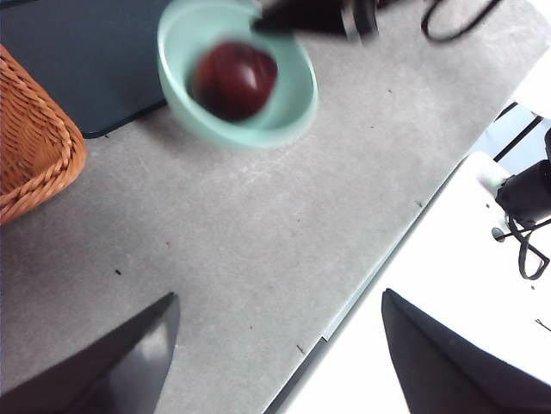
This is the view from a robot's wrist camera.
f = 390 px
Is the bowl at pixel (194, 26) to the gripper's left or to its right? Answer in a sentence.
To center on the bowl at pixel (194, 26), the arm must translate left.
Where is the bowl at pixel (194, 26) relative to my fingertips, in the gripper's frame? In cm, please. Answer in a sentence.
The TCP reaches the bowl at pixel (194, 26) after a tool-frame translation of 7.7 centimeters to the left, 9.9 centimeters up and 26.7 centimeters forward.
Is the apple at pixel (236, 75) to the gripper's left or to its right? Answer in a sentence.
To center on the apple at pixel (236, 75), the arm must translate left.
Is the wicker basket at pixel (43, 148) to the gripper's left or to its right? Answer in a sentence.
To center on the wicker basket at pixel (43, 148), the arm must translate left.
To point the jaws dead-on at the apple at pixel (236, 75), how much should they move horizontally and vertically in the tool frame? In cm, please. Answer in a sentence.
The sideways and vertical offset from the gripper's axis to the apple at pixel (236, 75) is 3.7 centimeters to the left and 6.0 centimeters up.
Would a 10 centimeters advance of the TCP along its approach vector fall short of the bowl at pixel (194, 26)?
Yes.
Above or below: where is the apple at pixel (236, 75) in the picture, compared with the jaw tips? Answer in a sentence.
The apple at pixel (236, 75) appears above the jaw tips in the picture.
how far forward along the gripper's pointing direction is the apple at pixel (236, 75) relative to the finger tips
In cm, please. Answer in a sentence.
Counting only the direction the gripper points, the apple at pixel (236, 75) is ahead of the jaw tips by 22.3 centimeters.
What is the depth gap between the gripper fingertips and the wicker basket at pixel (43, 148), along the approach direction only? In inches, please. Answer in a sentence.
The approach depth from the fingertips to the wicker basket at pixel (43, 148) is about 6.7 inches.
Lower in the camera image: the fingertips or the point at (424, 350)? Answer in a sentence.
In the camera image, the point at (424, 350) appears lower than the fingertips.
